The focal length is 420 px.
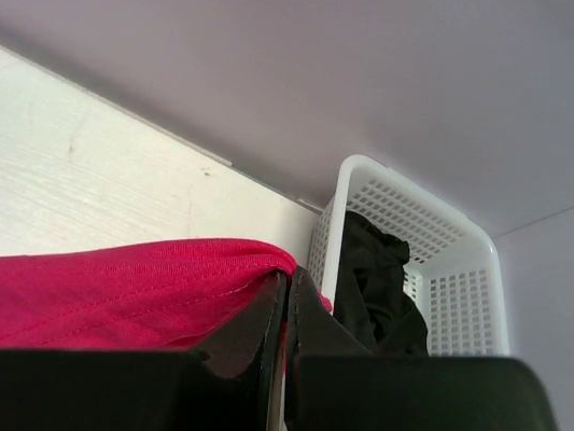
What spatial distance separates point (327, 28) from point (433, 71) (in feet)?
0.326

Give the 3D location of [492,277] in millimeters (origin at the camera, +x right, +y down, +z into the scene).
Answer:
(259, 78, 513)

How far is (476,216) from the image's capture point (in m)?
0.525

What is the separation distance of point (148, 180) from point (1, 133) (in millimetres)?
126

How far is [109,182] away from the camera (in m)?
0.410

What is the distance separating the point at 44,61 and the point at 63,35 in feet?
0.154

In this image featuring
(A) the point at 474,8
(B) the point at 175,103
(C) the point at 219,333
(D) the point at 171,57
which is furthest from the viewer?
(B) the point at 175,103

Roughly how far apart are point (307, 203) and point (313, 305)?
455mm

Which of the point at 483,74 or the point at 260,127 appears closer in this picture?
the point at 483,74

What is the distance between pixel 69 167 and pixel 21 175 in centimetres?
3.9

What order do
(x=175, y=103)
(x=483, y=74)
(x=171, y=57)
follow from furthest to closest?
(x=175, y=103) → (x=171, y=57) → (x=483, y=74)

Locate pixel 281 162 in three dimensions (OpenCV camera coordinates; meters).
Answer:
(-0.006, -0.062, 0.499)

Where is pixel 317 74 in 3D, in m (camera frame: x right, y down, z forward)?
(0.028, -0.128, 0.389)

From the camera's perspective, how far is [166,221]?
426 mm

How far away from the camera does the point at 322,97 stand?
0.410 m

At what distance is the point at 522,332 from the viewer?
470mm

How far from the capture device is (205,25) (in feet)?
1.202

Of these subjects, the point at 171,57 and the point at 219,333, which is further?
the point at 171,57

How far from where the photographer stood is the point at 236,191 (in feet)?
1.593

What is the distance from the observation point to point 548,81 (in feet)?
1.164

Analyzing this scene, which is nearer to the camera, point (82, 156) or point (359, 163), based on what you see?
point (82, 156)

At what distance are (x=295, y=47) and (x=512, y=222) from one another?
354 mm

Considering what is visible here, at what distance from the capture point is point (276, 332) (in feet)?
0.297
